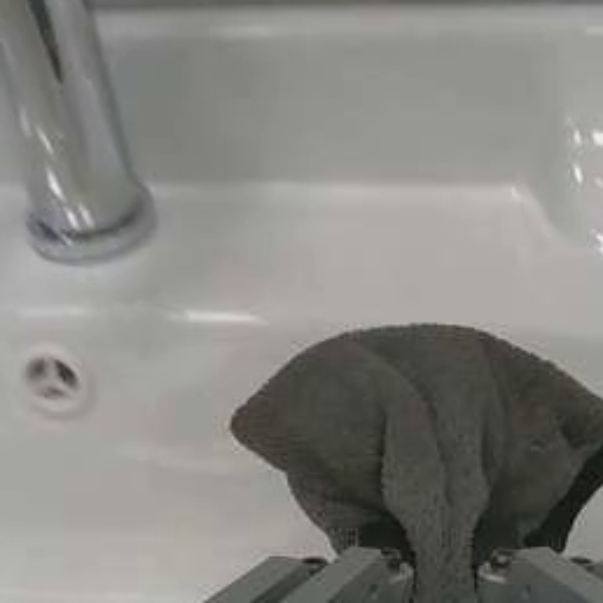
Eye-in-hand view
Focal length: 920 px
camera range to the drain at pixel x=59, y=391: 0.331 m
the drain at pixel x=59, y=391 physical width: 0.024 m
